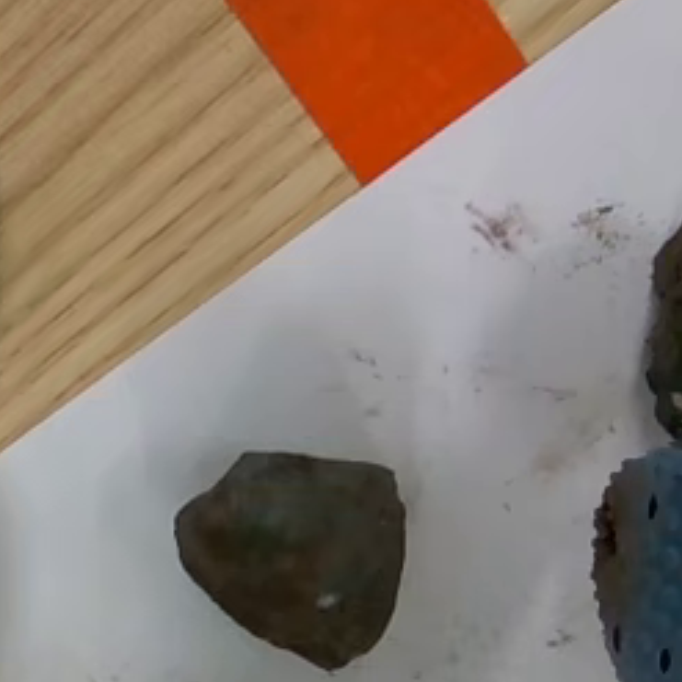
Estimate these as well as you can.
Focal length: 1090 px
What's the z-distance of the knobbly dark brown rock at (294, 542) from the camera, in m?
0.11 m
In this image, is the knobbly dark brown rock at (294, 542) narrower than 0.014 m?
nope
